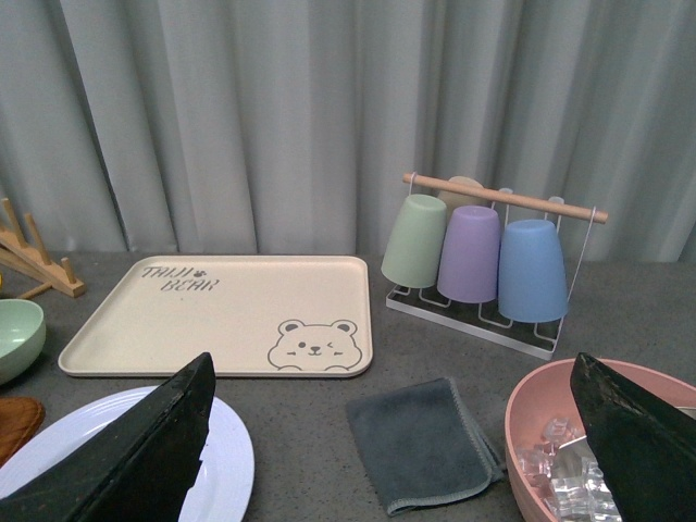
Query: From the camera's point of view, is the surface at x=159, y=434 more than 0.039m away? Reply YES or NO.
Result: YES
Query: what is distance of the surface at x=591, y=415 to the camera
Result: 0.093m
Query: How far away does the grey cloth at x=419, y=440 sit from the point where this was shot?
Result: 0.423m
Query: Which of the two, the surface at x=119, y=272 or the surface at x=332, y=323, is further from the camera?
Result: The surface at x=119, y=272
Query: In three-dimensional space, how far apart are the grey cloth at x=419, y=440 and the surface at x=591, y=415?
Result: 0.358m
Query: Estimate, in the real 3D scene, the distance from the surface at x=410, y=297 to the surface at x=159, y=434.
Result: 0.582m
